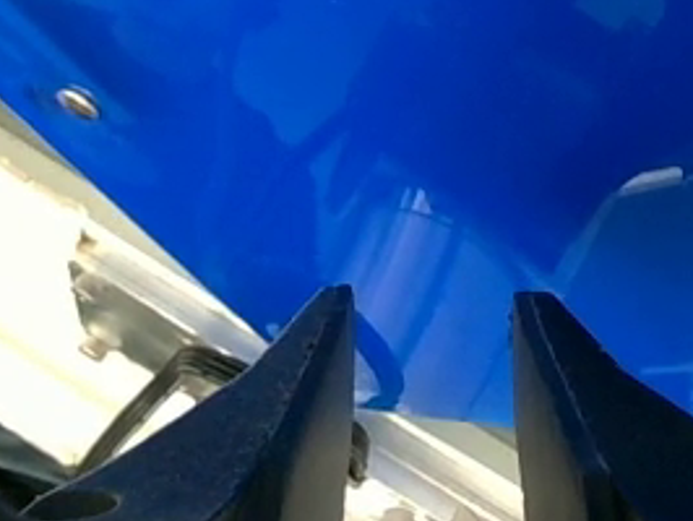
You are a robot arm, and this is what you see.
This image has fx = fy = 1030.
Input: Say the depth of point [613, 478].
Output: Its depth is about 8.0 cm.
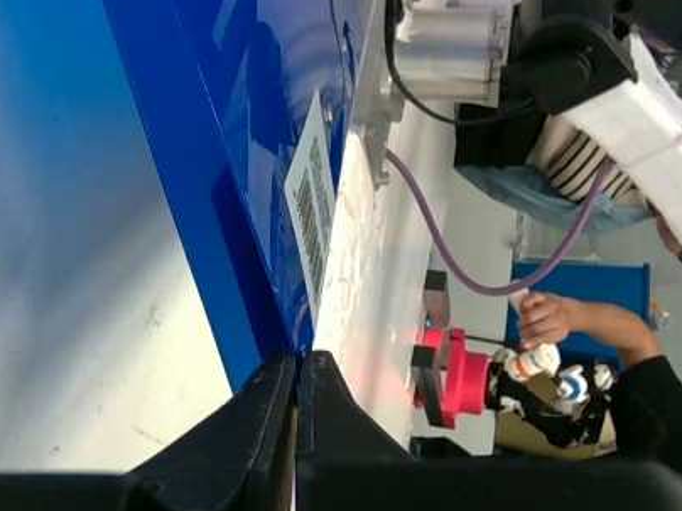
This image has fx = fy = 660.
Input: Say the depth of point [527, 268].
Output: Its depth is about 255.5 cm.
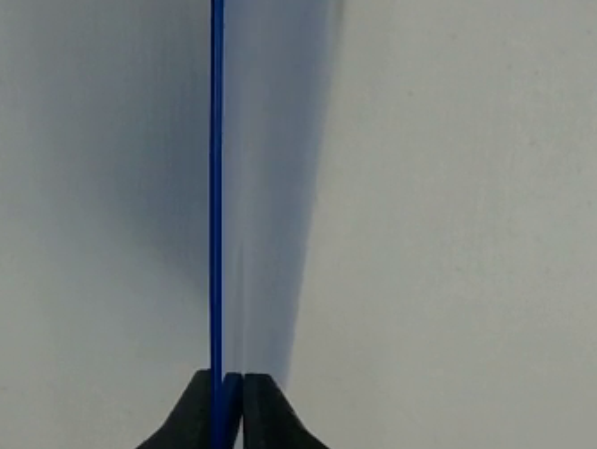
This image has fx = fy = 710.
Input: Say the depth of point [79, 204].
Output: Its depth is about 39.3 cm.
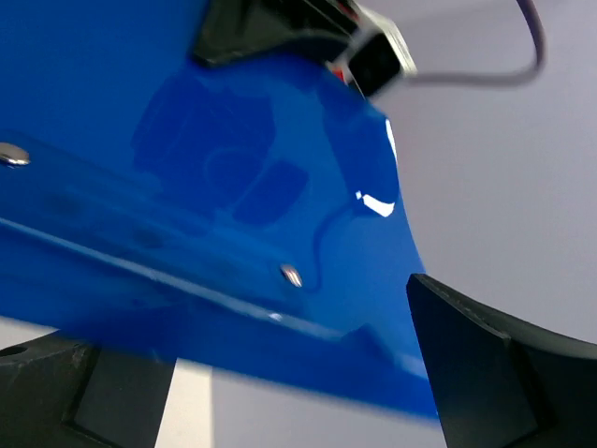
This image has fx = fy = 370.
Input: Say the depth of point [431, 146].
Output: Its depth is about 71.0 cm.
